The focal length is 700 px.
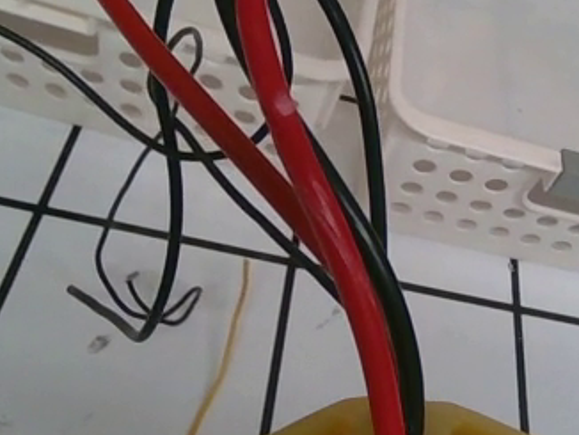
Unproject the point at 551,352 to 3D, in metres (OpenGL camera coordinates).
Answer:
(0.111, -0.057, -0.288)

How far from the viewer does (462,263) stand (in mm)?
305

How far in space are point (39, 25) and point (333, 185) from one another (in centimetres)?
21.5

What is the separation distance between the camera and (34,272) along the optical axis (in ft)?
0.89

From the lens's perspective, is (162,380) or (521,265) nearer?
(162,380)

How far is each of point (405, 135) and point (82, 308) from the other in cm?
13.2

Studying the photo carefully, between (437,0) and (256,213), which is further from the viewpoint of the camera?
(437,0)

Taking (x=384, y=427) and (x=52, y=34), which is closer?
(x=384, y=427)

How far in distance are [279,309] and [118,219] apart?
0.07 m

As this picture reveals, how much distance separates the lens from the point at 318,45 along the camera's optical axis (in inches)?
14.12

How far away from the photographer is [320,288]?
0.29m

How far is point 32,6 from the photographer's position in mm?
242

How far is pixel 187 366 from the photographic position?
25.9cm

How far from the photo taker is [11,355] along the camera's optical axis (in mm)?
251

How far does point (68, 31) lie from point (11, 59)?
0.143 feet

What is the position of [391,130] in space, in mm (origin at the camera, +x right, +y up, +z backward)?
(36, 31, -246)

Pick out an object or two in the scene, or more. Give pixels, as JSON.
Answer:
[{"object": "red cable", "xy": [292, 137]}, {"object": "hair-thin yellowish strand", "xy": [228, 359]}]

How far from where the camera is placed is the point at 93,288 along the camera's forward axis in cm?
27.0
